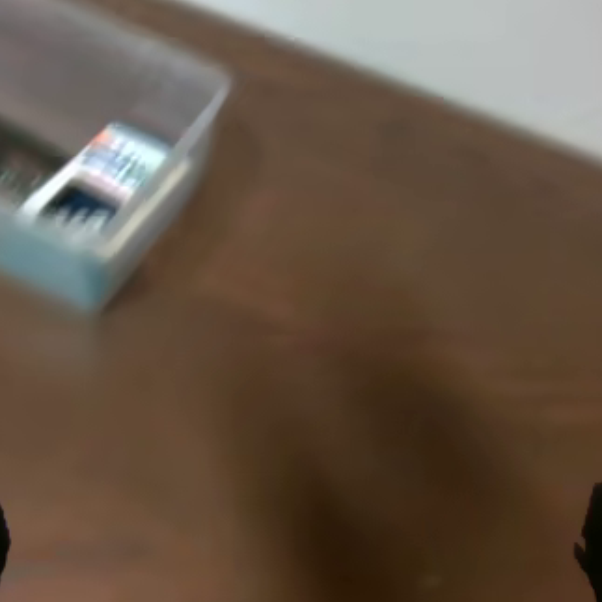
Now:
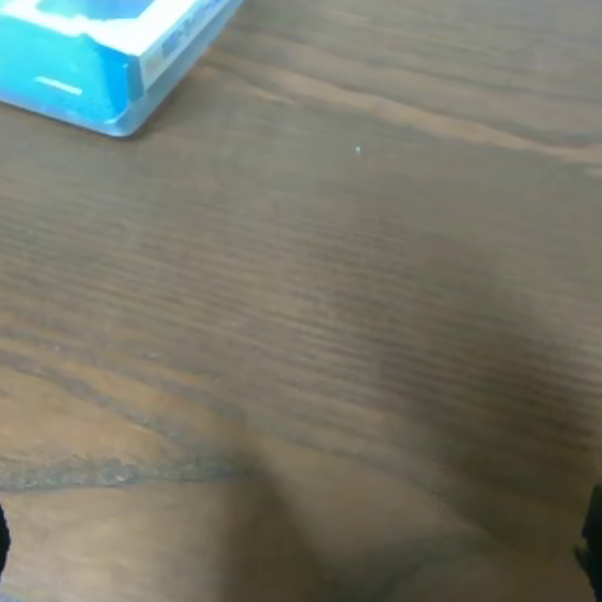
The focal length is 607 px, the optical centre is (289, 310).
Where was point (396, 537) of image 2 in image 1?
[231, 601]
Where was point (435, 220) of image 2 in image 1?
[290, 394]
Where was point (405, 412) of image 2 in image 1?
[249, 525]
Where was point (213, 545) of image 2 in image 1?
[125, 599]
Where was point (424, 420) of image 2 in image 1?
[259, 530]
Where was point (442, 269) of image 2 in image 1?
[288, 429]
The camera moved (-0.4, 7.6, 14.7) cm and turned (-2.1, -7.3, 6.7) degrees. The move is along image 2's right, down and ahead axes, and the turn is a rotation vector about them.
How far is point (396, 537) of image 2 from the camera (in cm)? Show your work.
In image 1: (231, 601)
Lens distortion: small
Without the rotation = (231, 601) rotated by (2.1, 7.3, -6.7) degrees = (341, 574)
Shift in x = 341 - 396 = -55 px
Pixels from centre = 341 - 289 = 52 px
Depth = (focal length · move right - pixels from centre · move ahead) / shift = (607 · (-0.4) - 52 · 14.7) / (-55) = (-242.8 - 764.4) / (-55) = -1007.2 / (-55) = 18.3 cm
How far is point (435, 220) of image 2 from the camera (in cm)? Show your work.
In image 1: (290, 394)
Lens distortion: small
Without the rotation = (290, 394) rotated by (2.1, 7.3, -6.7) degrees = (376, 367)
Shift in y = 367 - 220 = 147 px
Pixels from centre = 367 - 310 = 57 px
Depth = (focal length · move down - pixels from centre · move ahead) / shift = (607 · 7.6 - 57 · 14.7) / 147 = (4613.2 - 837.9) / 147 = 3775.3 / 147 = 25.7 cm
